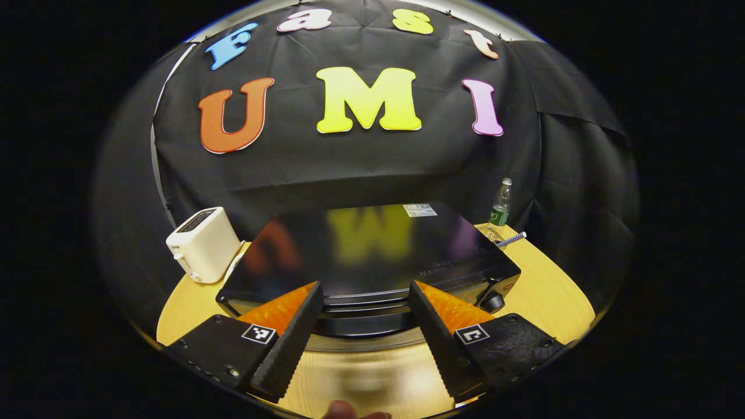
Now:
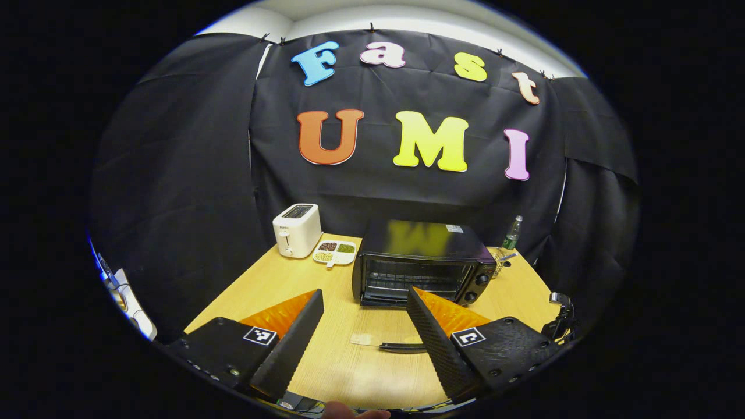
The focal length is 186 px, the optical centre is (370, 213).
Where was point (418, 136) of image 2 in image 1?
[348, 93]
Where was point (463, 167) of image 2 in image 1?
[416, 124]
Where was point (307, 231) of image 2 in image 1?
[206, 246]
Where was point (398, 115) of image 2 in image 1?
[319, 73]
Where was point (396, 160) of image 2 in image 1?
[321, 127]
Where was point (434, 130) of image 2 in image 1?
[370, 84]
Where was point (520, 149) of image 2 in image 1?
[485, 100]
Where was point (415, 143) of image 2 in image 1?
[345, 102]
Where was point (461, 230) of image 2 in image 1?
[432, 211]
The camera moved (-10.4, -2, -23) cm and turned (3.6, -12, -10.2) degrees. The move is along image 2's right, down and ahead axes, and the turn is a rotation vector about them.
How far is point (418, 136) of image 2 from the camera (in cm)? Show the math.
In image 1: (348, 93)
Lens distortion: too large to triangulate
Estimated depth ≈ 71.5 cm
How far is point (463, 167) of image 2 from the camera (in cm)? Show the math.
In image 1: (416, 124)
Lens distortion: too large to triangulate
Estimated depth ≈ 74.1 cm
